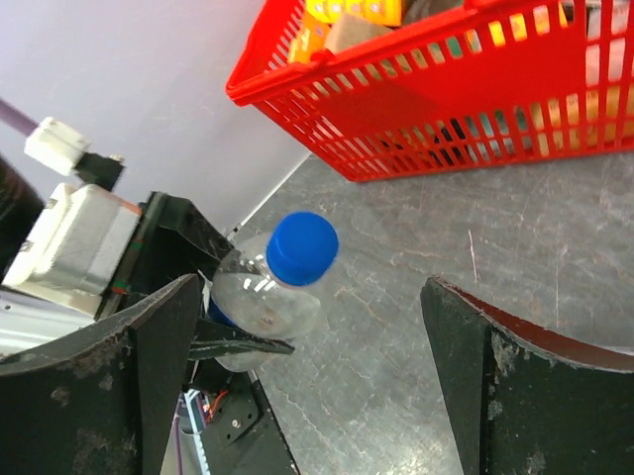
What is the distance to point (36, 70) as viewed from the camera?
535 millimetres

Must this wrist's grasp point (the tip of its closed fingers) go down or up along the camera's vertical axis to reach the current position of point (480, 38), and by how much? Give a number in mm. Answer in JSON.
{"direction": "up", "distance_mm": 177}

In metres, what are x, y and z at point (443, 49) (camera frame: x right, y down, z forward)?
(0.107, -0.158, 0.322)

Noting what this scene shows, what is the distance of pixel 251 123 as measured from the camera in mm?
707

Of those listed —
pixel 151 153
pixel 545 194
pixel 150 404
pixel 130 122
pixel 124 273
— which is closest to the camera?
pixel 150 404

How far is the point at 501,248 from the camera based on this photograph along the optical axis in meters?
0.424

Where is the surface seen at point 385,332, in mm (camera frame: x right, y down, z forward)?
(83, 111, 456)

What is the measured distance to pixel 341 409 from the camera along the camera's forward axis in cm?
44.2

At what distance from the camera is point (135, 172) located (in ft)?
2.189

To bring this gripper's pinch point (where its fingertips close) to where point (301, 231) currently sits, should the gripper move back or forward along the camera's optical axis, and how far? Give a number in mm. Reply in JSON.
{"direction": "forward", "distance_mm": 20}

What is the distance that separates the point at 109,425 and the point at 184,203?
15.6 cm

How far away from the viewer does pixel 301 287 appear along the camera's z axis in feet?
0.615

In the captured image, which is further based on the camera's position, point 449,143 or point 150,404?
point 449,143

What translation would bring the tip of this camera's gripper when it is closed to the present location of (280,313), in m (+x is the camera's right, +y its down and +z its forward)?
(-0.015, 0.020, 0.049)

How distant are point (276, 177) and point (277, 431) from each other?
0.485m

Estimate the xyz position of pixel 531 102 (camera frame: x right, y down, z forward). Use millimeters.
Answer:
(201, -127, 358)

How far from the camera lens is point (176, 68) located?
60.8 centimetres

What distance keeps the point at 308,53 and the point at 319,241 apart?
356mm

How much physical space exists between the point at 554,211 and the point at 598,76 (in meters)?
0.142

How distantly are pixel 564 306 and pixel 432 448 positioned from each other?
185 mm

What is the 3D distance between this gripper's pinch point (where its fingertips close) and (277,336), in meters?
0.078

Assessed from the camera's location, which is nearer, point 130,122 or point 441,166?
point 441,166

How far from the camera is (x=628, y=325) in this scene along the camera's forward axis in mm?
329

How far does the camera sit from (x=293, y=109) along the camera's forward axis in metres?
0.456

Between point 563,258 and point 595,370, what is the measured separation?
1.251 feet

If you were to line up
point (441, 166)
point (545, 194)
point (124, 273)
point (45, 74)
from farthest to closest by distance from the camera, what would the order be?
point (45, 74) → point (441, 166) → point (545, 194) → point (124, 273)

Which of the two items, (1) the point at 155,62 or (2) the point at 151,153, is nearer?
(1) the point at 155,62
